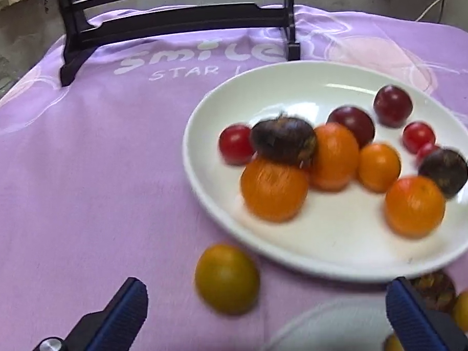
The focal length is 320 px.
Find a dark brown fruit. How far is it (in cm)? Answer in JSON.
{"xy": [445, 166], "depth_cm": 20.8}
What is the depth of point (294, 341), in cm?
17.0
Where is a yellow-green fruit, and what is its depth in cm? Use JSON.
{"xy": [226, 276], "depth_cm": 16.3}
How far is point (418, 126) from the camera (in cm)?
25.5
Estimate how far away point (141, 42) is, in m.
0.43
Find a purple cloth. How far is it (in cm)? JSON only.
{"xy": [67, 195], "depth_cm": 23.6}
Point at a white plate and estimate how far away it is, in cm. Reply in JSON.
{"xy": [340, 237], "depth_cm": 20.7}
